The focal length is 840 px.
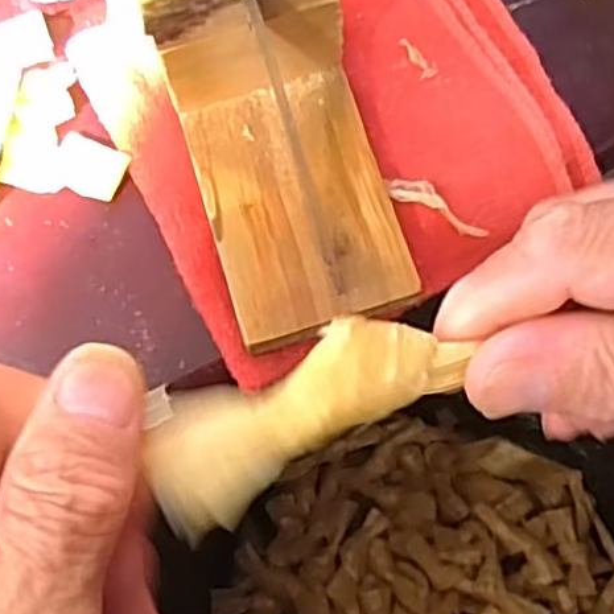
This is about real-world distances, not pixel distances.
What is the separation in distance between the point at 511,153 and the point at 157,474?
18.0 cm

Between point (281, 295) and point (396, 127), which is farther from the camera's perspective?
point (396, 127)

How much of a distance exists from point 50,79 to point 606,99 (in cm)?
20.9

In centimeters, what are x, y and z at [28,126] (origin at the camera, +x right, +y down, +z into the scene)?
(-10.3, -6.7, 31.1)

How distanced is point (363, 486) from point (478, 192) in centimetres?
33.4

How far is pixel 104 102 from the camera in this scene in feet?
1.02

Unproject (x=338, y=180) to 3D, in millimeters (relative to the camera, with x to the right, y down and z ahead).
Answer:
(11, -43, 280)

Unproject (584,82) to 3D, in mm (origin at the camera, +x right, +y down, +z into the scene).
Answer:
(104, -84, 309)

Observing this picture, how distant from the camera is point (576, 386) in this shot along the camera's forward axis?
6.94 inches

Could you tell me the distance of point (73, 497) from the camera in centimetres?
15.0

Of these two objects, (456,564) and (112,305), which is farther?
(456,564)

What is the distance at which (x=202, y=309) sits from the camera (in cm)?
28.6

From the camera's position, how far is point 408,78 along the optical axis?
1.001ft

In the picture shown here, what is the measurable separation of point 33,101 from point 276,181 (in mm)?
103

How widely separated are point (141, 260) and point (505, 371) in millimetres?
160

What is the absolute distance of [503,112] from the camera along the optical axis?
0.975ft

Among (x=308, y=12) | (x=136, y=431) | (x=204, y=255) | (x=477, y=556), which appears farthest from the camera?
(x=477, y=556)

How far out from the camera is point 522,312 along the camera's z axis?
181 mm

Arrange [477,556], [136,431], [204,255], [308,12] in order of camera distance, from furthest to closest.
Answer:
[477,556] > [204,255] > [308,12] > [136,431]

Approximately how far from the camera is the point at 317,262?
273 mm

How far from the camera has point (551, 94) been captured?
30.4 centimetres

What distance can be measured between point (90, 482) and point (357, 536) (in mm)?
418

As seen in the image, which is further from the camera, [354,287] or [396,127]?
[396,127]
